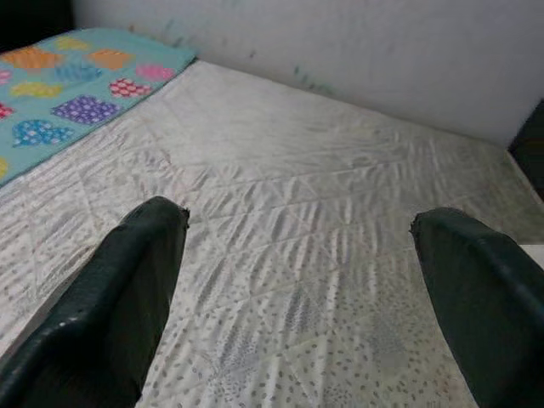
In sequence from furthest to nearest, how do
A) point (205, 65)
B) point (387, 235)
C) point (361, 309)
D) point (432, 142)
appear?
point (205, 65) → point (432, 142) → point (387, 235) → point (361, 309)

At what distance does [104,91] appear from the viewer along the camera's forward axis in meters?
0.985

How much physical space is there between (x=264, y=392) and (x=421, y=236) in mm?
417

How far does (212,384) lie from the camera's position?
0.440 meters

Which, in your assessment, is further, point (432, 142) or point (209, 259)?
point (432, 142)

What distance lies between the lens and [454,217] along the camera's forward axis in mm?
90

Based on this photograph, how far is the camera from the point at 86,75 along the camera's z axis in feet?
3.382

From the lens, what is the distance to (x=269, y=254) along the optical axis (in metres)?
0.627

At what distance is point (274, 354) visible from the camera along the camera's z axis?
48.6 centimetres

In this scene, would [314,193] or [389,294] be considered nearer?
[389,294]

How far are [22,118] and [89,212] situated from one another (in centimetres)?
38.2

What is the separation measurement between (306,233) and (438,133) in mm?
783

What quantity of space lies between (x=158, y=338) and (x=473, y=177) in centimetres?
112.3

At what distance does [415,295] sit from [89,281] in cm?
65.4

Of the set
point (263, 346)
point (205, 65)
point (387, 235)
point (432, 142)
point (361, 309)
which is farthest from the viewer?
point (205, 65)

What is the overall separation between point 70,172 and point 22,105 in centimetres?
31.2

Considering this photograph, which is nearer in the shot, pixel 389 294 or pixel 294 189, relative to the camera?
pixel 389 294

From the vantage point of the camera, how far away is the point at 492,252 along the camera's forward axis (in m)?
0.071

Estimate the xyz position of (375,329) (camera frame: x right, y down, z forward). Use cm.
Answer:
(16.4, 20.2, 55.1)

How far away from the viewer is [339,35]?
1.188 metres

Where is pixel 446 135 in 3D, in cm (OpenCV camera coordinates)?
(61.2, -23.3, 121.2)

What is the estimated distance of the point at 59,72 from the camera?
39.88 inches

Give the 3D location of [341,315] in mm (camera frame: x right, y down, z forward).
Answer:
(112, 182, 557)
